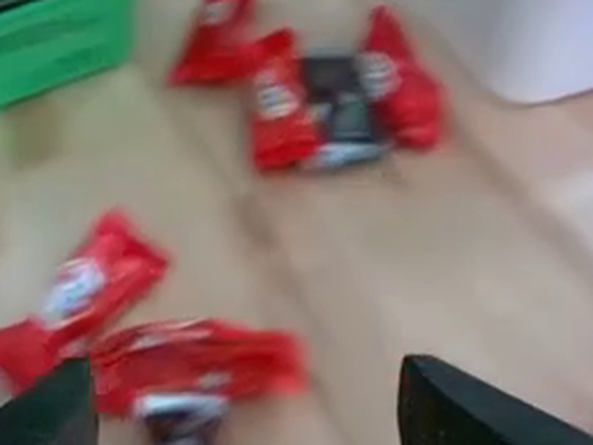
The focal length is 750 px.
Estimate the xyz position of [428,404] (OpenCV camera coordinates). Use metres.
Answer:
(0.016, 0.023, 0.098)

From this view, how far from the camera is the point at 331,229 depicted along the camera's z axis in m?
0.33

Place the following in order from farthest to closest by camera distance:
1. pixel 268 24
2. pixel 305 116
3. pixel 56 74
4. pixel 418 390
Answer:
1. pixel 268 24
2. pixel 56 74
3. pixel 305 116
4. pixel 418 390

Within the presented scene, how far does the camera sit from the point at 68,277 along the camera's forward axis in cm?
28.2

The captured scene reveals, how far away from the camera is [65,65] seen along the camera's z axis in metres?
0.38

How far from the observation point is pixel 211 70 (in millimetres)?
386

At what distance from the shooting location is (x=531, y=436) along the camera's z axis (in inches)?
3.23

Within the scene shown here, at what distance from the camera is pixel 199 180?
1.143 ft

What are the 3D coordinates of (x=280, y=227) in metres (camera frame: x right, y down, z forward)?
(-0.008, 0.002, 0.329)

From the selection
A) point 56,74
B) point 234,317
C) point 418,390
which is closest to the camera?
point 418,390

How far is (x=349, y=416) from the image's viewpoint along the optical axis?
0.884 ft

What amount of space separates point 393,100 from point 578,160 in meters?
0.09

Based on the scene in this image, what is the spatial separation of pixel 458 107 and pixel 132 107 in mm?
162

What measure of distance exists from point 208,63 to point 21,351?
0.19 metres

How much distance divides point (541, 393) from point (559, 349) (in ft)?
0.07

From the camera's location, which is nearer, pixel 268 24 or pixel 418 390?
pixel 418 390

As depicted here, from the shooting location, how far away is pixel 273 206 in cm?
33.7

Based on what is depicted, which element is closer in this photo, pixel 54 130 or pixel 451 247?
pixel 451 247

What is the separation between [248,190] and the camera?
344 millimetres

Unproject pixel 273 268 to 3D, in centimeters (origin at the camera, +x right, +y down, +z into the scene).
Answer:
(-1.0, 1.9, 31.4)

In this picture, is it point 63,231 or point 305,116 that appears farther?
point 305,116

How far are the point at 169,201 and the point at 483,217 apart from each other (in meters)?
0.14

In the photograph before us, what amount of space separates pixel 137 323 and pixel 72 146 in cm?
11.6
